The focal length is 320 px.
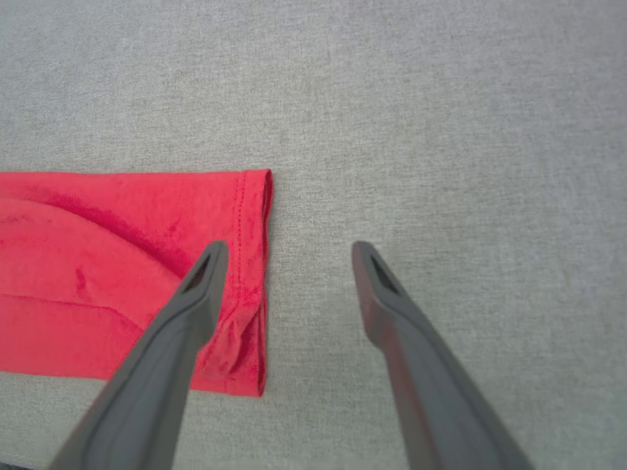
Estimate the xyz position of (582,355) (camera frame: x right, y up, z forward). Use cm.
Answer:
(13.0, -5.9, 16.3)

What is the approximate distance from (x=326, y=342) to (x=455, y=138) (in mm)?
134

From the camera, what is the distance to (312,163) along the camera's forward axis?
0.19 meters

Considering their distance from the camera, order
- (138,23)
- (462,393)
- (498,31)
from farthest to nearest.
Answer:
(138,23), (498,31), (462,393)

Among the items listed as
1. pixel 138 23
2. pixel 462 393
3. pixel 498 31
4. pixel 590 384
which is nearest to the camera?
pixel 462 393

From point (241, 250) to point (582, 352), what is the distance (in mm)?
178

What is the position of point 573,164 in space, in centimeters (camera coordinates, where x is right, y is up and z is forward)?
(13.8, 3.8, 17.9)

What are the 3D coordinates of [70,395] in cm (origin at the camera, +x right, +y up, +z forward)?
(-15.5, -10.3, 18.9)

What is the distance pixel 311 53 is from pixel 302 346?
0.18 metres

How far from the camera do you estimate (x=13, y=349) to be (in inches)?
7.70

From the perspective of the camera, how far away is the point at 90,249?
18.0 centimetres

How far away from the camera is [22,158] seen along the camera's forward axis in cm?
21.9

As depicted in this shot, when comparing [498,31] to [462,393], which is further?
[498,31]

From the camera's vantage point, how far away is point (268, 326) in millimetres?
179

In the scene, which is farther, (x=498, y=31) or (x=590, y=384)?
(x=498, y=31)

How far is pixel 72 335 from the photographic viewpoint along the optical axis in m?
0.19

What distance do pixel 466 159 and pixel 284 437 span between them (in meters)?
0.18

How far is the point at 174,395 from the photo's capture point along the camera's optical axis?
0.06 metres

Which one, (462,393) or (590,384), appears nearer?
(462,393)

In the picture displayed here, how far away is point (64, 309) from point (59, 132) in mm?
131

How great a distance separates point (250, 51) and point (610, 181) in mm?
226

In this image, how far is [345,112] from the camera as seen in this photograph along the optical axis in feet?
0.65

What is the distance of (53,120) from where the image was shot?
22.4 centimetres
